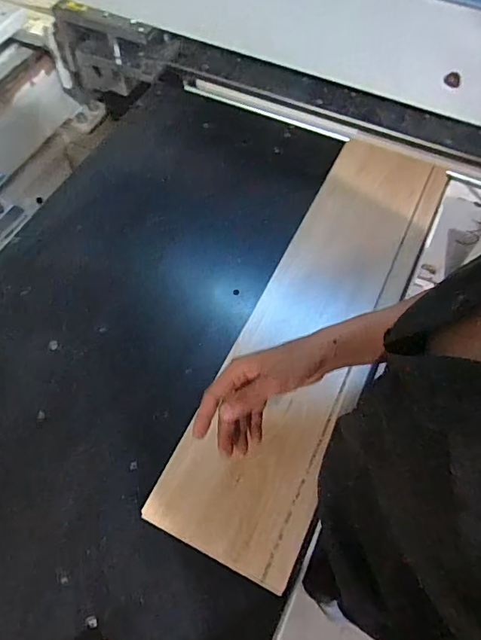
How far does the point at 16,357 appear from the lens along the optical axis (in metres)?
0.665

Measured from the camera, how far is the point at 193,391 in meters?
0.633

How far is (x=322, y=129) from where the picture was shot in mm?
904

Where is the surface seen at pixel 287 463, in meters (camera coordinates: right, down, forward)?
(0.056, 0.171, 0.567)

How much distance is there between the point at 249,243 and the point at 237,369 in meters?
0.318

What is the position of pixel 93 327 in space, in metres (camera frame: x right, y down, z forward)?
(-0.212, 0.010, 0.691)

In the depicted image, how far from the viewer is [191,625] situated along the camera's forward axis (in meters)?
0.505

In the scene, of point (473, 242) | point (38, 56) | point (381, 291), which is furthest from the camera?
point (38, 56)

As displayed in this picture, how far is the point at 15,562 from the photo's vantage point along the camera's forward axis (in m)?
0.538

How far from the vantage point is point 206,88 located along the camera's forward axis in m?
0.965

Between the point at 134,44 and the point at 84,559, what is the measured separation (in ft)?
2.948

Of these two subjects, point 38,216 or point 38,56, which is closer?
point 38,216

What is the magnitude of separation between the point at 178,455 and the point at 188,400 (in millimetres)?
86

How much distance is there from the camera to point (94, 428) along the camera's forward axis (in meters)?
0.616

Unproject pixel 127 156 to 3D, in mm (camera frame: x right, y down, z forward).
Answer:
(-200, -288, 840)

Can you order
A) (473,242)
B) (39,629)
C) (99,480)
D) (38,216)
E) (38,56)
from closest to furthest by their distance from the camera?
1. (39,629)
2. (99,480)
3. (38,216)
4. (473,242)
5. (38,56)

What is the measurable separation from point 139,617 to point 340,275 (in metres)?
0.497

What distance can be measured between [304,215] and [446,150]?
0.307m

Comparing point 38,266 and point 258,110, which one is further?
point 258,110

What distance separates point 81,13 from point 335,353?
0.830 metres

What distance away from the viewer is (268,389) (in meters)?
0.487

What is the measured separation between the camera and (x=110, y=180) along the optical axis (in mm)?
813

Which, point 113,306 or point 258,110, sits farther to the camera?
point 258,110
